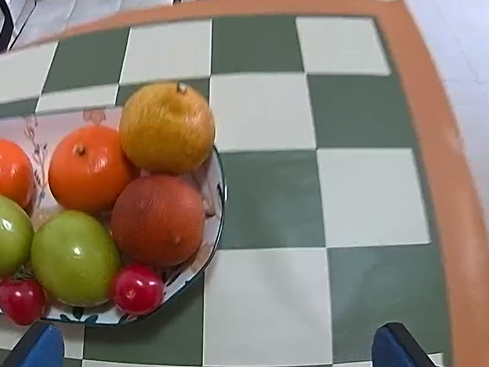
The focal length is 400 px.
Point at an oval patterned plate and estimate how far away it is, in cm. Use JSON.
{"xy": [38, 132], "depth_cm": 29.4}
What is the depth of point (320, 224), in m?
0.261
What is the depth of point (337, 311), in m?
0.237
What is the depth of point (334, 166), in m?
0.277
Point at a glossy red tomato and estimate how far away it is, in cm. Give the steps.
Location: (138, 289)
Opposite edges: (113, 285), (163, 294)
Size in the image = √((163 − 113)² + (294 − 285)²) = 51 px
True size ≈ 2.8 cm
Distance = focal length × true size ÷ size in the image = 400 × 2.8 ÷ 51 = 22.0 cm
